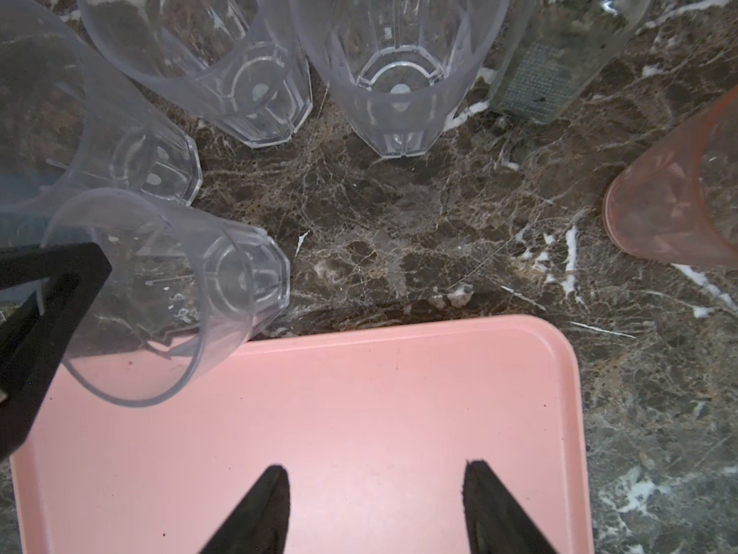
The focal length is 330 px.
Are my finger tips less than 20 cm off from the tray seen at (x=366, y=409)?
yes
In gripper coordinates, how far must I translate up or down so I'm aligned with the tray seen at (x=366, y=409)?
down: 7.4 cm
